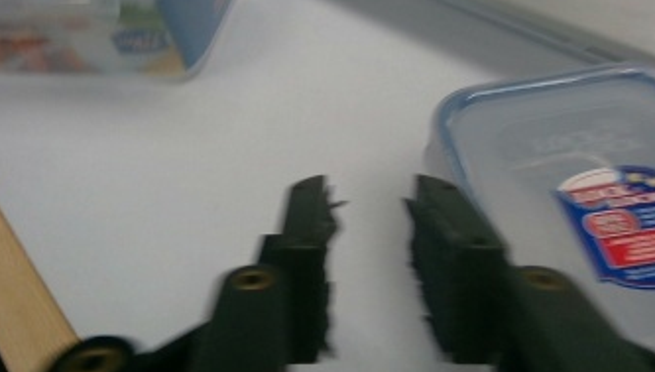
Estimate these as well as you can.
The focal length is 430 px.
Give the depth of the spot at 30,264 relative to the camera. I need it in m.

0.196 m

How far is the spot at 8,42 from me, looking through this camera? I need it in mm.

243 mm

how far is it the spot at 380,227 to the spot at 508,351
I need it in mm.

121 mm

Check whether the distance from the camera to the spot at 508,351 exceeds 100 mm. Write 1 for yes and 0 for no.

0

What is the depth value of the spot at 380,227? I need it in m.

0.190 m

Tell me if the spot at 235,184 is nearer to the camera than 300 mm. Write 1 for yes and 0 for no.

1

